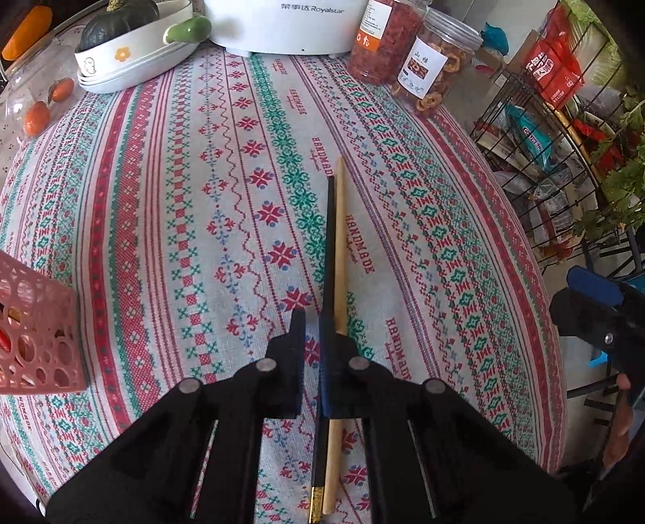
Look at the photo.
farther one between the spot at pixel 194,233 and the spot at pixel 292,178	spot at pixel 292,178
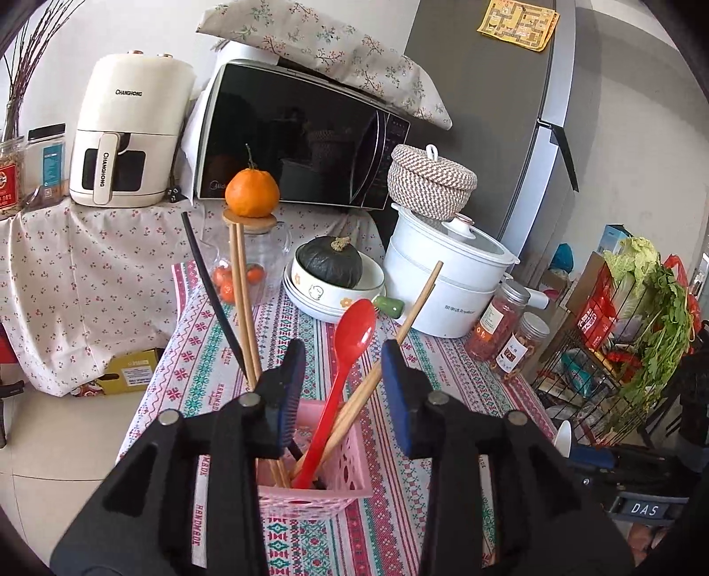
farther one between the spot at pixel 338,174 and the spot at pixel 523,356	spot at pixel 338,174
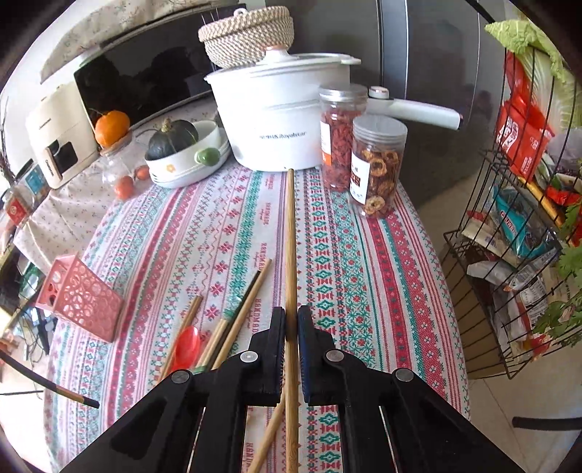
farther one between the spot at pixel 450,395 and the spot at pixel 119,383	spot at pixel 119,383
